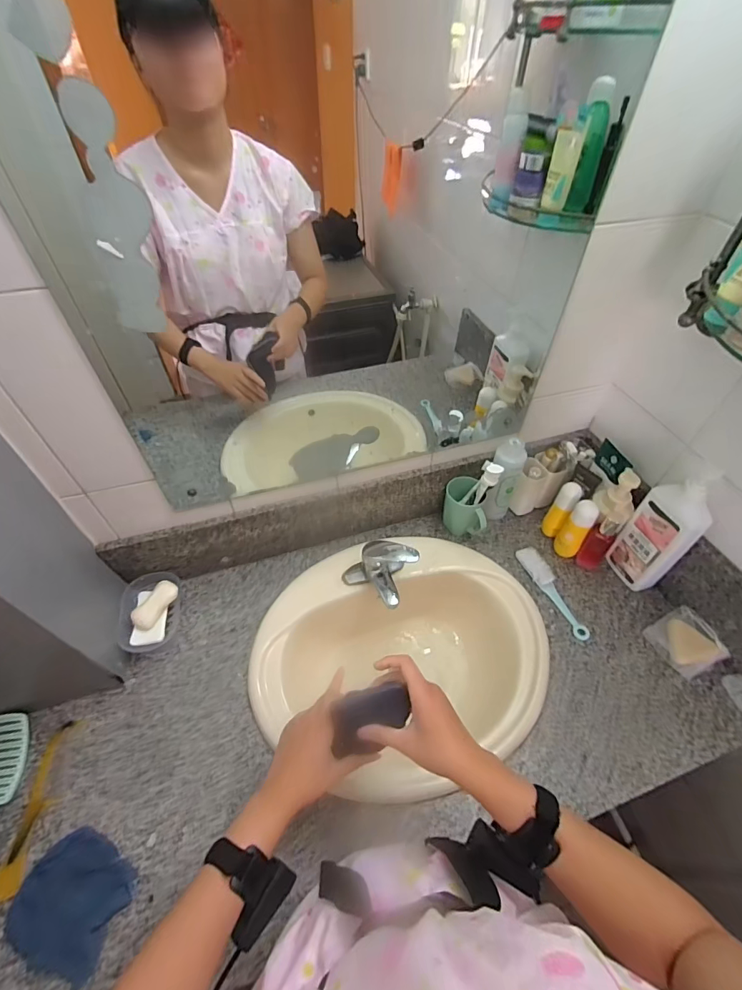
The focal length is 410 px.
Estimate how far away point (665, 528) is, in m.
0.735
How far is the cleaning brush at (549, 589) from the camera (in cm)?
82.9
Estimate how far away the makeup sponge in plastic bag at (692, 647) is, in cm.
75.7
